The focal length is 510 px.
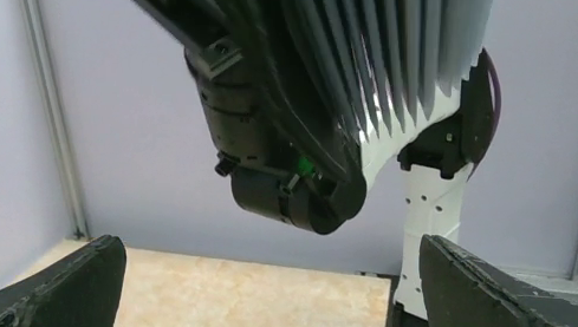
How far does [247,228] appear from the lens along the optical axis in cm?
104.8

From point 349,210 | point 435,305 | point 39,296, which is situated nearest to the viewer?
point 39,296

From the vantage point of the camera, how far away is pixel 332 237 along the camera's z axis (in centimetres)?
100.7

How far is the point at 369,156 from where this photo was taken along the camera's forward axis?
0.35 m

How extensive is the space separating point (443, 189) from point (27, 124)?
2.707 ft

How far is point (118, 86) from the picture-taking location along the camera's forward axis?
1.00 meters

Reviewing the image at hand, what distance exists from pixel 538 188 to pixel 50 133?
946mm

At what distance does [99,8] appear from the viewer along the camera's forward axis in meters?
0.94

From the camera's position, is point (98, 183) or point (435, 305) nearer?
point (435, 305)

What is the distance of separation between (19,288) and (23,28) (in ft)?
3.34

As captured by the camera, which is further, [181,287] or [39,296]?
[181,287]

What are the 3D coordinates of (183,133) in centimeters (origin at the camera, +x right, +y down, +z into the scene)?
(-20.9, -5.8, 100.4)

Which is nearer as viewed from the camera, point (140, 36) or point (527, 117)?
point (527, 117)

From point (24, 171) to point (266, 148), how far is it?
34.26 inches

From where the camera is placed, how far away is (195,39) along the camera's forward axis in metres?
0.21

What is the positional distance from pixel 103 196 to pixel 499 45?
0.84 metres

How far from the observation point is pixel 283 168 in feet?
1.00

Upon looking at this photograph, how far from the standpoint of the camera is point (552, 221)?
87.8 centimetres

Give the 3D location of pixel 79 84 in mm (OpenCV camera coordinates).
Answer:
(-425, -160, 1021)

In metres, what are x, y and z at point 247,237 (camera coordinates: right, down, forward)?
(-0.087, 0.155, 1.058)

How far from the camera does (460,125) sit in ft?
1.65

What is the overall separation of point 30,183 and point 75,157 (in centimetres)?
11.6

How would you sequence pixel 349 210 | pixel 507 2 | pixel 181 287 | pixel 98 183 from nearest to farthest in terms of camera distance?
pixel 349 210 → pixel 507 2 → pixel 181 287 → pixel 98 183
